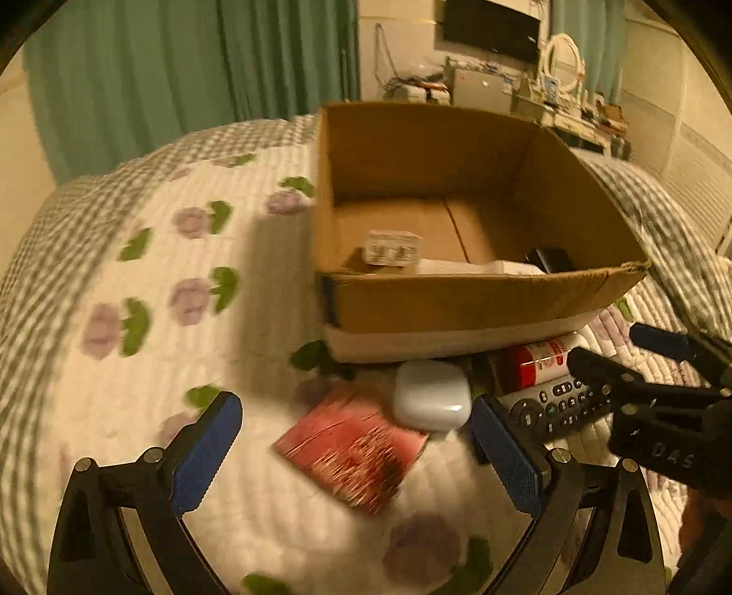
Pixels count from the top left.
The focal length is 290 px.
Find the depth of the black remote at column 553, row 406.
Estimated at 156 mm.
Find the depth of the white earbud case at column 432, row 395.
Estimated at 159 mm.
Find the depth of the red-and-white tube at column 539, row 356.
Estimated at 172 mm.
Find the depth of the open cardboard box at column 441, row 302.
Estimated at 117 mm.
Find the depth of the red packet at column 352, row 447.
Estimated at 140 mm.
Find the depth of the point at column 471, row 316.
Estimated at 128 mm.
